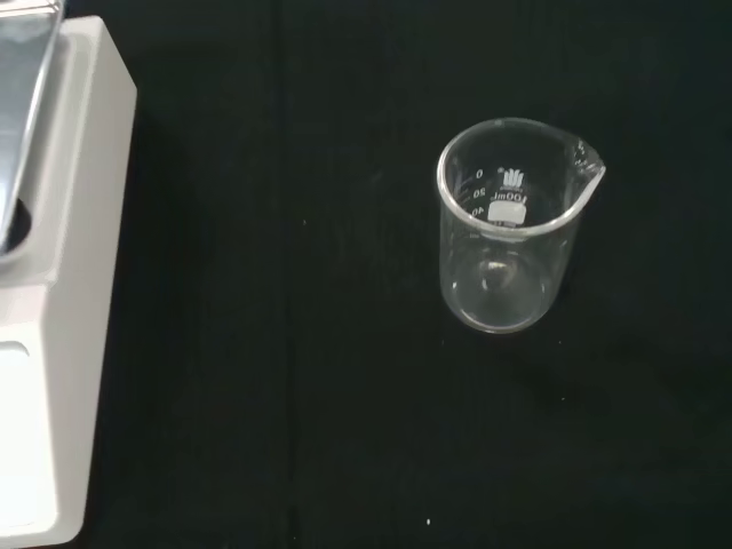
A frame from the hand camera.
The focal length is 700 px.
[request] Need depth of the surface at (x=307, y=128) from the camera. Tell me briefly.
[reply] Estimated at 36.4 cm.
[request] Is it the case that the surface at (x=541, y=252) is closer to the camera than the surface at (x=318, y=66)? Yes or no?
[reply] Yes.
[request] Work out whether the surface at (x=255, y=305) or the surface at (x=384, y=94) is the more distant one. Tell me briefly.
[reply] Probably the surface at (x=384, y=94).
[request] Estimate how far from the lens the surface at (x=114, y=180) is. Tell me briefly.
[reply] Close to 32.5 cm.
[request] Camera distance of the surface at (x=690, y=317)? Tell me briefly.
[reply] That's 29.3 cm.
